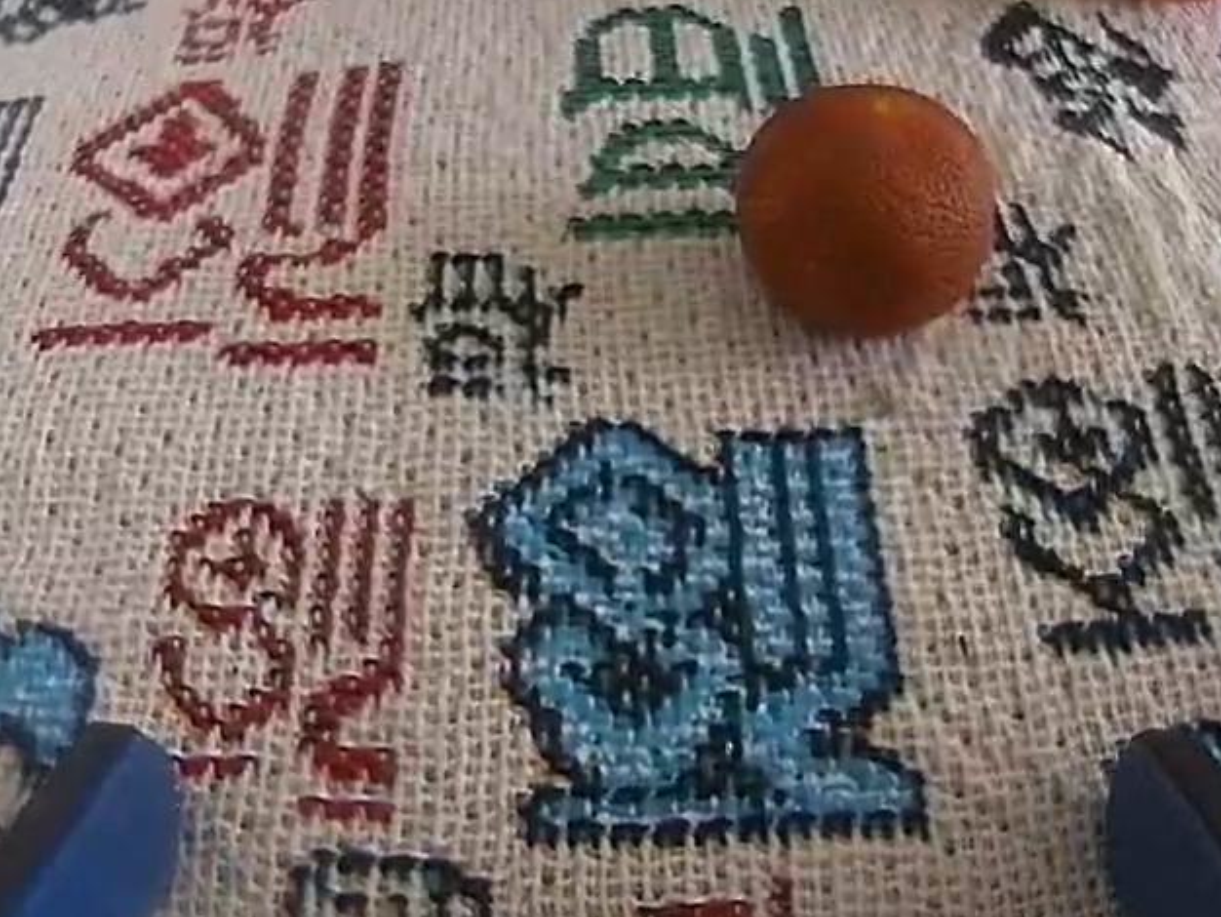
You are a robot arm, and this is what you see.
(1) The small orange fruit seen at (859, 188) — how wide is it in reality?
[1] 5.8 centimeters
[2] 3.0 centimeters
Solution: 2
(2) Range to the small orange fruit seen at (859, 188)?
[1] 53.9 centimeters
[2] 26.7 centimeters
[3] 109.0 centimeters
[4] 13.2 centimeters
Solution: 4
